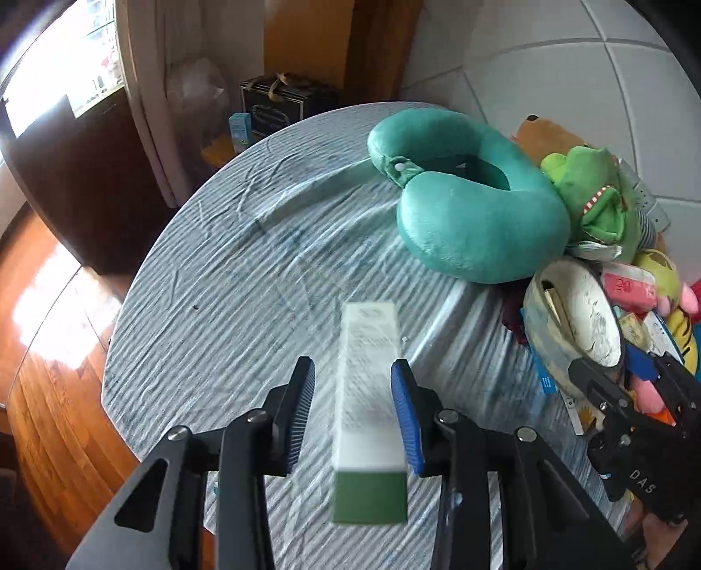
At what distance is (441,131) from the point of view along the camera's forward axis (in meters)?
0.28

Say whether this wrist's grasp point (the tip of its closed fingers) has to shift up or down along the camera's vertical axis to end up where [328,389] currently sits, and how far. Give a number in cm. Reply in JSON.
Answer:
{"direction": "down", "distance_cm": 4.5}

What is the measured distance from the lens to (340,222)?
1.011ft

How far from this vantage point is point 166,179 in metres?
0.99

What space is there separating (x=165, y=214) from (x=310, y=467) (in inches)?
57.76

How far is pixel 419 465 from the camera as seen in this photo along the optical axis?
2.56 inches

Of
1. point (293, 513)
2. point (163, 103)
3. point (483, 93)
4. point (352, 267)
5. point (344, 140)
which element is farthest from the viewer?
point (163, 103)

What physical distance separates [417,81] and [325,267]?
0.67 metres

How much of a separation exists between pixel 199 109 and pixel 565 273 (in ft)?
3.93

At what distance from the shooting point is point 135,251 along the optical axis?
3.454 ft

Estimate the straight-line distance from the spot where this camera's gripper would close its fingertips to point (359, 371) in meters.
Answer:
0.02

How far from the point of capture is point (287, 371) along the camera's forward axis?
0.739 feet

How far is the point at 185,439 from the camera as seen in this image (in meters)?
0.06

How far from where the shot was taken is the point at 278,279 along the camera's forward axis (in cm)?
26.5

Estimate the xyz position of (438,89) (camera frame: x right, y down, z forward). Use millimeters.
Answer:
(243, -566, 544)

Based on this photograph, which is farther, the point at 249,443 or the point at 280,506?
the point at 280,506

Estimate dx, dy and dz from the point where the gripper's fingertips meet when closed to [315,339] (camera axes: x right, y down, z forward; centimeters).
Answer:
(-3.1, 0.4, 11.2)

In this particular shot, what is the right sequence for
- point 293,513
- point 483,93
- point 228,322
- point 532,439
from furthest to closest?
point 483,93, point 228,322, point 293,513, point 532,439

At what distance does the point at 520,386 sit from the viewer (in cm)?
24.1

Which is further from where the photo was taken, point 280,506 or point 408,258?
point 408,258

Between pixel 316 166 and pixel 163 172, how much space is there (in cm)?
110.5

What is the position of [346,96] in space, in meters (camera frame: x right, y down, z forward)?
(-0.009, -0.540, 0.582)

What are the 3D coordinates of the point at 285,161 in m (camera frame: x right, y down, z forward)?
(-0.096, -0.199, 0.354)

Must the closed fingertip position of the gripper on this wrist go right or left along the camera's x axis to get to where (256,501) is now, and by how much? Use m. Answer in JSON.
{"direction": "left", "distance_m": 0.021}

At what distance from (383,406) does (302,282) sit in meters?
0.17

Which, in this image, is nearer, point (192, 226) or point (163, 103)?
point (192, 226)

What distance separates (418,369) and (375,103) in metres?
0.57
